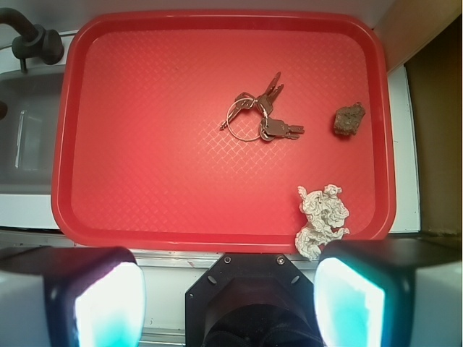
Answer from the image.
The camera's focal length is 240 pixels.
### From this vantage point, how far off is the rock at (349,119), in inches?
10.7

### Does the rock at (349,119) have a width larger than 1.9 inches?
no

### Range to the tray at (145,188), in inches?
11.4

